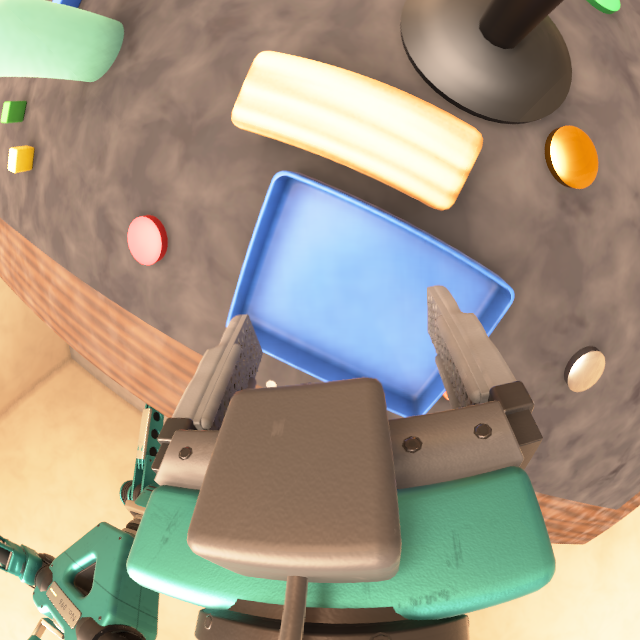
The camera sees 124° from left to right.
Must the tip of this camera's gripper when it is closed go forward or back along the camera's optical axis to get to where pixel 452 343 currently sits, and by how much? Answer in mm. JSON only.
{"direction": "back", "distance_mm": 53}

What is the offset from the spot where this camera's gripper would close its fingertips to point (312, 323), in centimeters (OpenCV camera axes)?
(-1.6, 0.1, 5.7)

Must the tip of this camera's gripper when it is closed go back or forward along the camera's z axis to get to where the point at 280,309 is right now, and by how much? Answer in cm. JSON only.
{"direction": "forward", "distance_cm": 5.8}

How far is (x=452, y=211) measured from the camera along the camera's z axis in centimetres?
16.2

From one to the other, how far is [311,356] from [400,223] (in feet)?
0.387

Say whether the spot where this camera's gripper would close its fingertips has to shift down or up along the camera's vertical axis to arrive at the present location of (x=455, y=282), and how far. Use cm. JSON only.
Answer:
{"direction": "up", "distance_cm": 2.6}

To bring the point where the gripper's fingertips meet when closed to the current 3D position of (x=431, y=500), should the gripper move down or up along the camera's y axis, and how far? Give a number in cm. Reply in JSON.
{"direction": "down", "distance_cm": 3.5}

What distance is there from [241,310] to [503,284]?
18.0 cm

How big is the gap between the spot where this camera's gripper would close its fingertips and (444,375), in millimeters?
62

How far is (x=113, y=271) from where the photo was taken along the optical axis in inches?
9.49

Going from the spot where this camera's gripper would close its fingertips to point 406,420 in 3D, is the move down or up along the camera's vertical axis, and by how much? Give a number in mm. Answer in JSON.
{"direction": "down", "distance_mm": 24}

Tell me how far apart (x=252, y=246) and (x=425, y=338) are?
0.435ft

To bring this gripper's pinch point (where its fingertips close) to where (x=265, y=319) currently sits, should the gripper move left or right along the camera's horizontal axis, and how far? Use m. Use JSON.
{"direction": "left", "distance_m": 0.052}

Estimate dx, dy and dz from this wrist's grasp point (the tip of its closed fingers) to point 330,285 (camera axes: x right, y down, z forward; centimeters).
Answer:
(-0.3, -2.4, 4.1)

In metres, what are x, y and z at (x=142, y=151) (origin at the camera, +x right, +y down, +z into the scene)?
(-0.144, -0.137, 0.182)

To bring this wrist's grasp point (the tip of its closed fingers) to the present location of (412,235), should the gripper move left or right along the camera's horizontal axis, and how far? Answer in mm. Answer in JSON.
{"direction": "right", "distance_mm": 47}

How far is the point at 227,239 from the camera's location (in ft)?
0.665

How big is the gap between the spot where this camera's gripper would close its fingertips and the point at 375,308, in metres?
0.050

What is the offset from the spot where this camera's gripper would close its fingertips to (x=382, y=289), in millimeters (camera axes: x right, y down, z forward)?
(31, -21, 34)

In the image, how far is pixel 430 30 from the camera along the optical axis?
101mm
